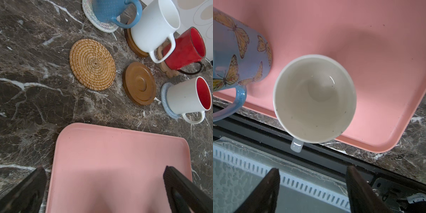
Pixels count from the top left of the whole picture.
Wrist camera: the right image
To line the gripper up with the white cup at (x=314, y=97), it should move 0.2 inches right and 0.1 inches up.
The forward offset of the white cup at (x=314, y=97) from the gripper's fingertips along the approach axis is 5.4 inches.
